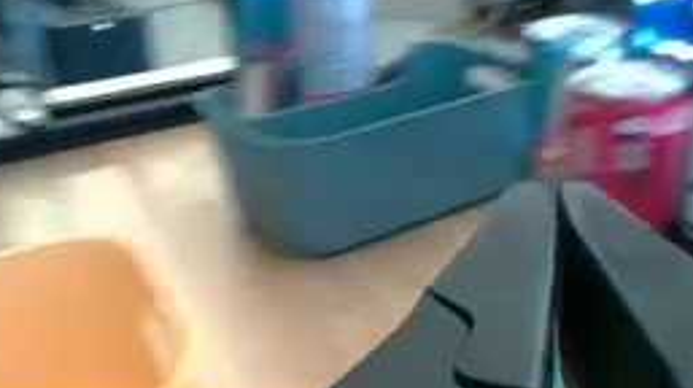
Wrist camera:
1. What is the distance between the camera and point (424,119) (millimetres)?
517
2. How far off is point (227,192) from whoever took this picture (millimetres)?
637
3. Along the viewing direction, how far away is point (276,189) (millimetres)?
514
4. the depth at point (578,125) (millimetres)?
396
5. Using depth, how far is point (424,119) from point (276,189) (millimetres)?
95
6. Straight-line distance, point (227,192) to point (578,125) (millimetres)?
307
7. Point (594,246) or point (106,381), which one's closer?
point (594,246)
